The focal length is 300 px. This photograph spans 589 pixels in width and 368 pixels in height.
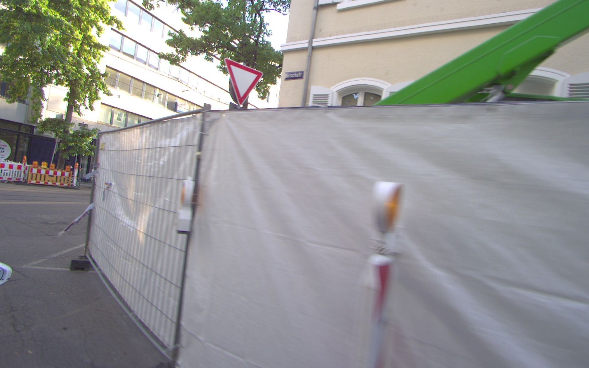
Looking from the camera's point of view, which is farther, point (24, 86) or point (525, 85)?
point (24, 86)

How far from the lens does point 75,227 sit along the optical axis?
7.71 metres

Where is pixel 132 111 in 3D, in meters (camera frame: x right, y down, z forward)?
(-14.98, -7.13, 27.81)

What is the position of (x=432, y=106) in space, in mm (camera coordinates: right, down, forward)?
(588, -354, 1301)

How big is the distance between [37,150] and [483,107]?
29.0 meters

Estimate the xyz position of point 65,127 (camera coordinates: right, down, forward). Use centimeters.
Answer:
(-1488, -401, 1952)

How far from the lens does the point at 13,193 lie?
13201 mm

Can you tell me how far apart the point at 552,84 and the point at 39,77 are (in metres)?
25.2

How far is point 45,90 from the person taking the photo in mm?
18931

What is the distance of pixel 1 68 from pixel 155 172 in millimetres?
21464

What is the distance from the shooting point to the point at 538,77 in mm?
1160

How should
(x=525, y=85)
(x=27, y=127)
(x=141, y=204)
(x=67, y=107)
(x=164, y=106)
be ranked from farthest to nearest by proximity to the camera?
(x=164, y=106) → (x=67, y=107) → (x=27, y=127) → (x=141, y=204) → (x=525, y=85)

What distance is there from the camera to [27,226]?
7.10 metres

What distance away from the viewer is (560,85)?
110cm

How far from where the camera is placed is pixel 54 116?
2266 cm

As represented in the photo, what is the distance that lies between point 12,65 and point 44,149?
32.0 feet

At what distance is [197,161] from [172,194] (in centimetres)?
43

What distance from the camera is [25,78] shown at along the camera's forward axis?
18.4 m

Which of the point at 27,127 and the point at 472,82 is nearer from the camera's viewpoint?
the point at 472,82

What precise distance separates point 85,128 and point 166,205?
22.3 meters

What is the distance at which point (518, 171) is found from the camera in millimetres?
1054

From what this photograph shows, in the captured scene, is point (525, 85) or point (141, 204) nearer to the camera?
point (525, 85)

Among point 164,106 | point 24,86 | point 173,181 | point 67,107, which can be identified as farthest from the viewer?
point 164,106
